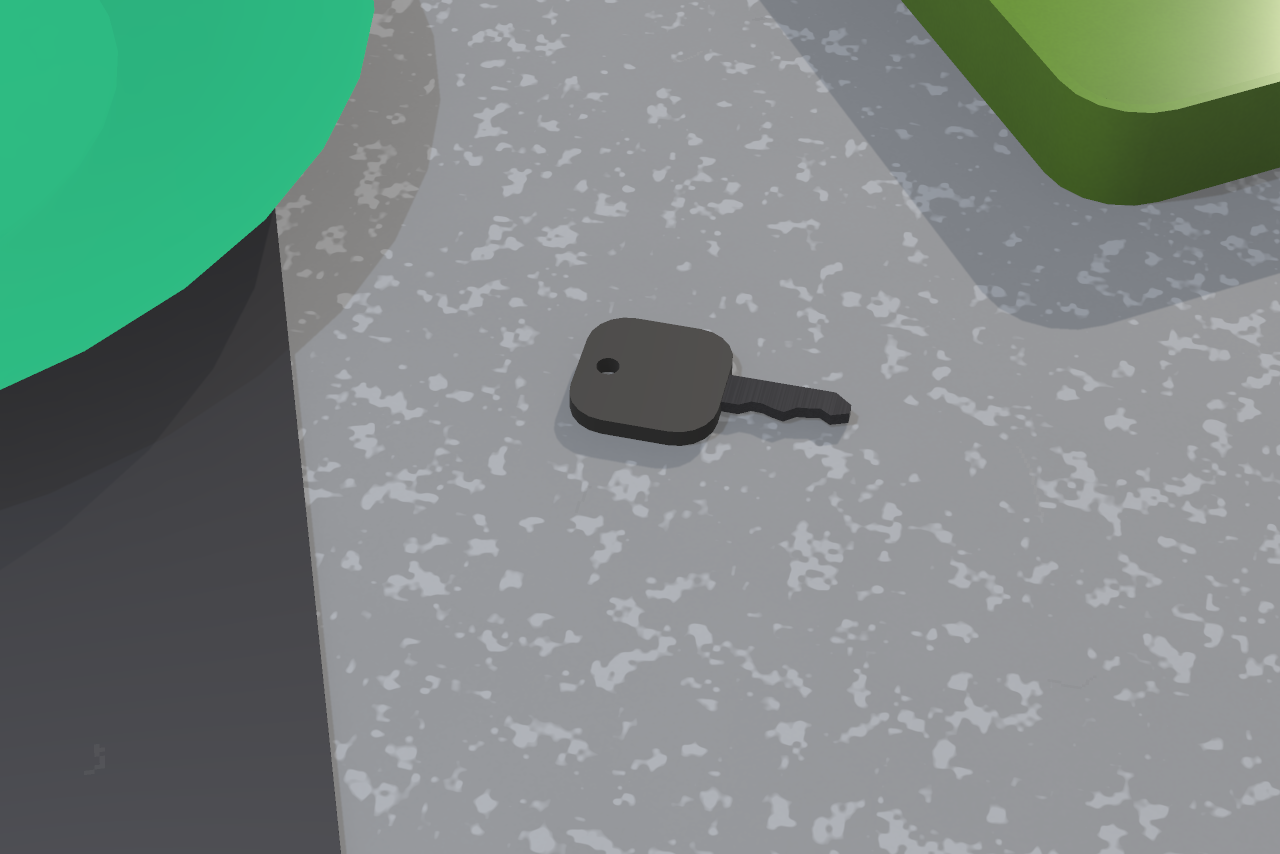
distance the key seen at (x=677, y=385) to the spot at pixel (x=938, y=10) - 5 inches
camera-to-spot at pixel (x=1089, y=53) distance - 19 inches
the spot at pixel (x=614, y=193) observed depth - 18 inches
